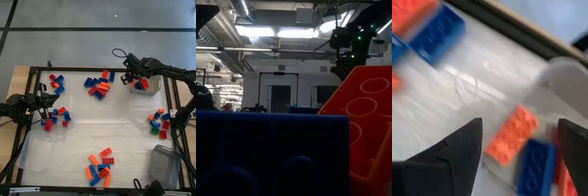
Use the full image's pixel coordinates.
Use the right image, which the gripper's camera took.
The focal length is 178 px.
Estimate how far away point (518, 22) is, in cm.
21.7
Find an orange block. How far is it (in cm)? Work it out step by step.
Pixel: (513, 135)
Edges: (494, 159), (530, 112)
Apparent span = √((530 − 494)² + (159 − 112)²) = 59 px
Actual span ≈ 6.2 cm
Distance from the camera = focal length × actual span ÷ apparent span = 178 × 6.2 ÷ 59 = 18.7 cm
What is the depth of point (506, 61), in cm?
22.9
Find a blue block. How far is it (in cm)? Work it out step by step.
Pixel: (536, 162)
Edges: (521, 166), (554, 172)
Apparent span = √((554 − 521)² + (172 − 166)²) = 34 px
Actual span ≈ 3.7 cm
Distance from the camera = focal length × actual span ÷ apparent span = 178 × 3.7 ÷ 34 = 19.4 cm
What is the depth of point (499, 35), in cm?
23.0
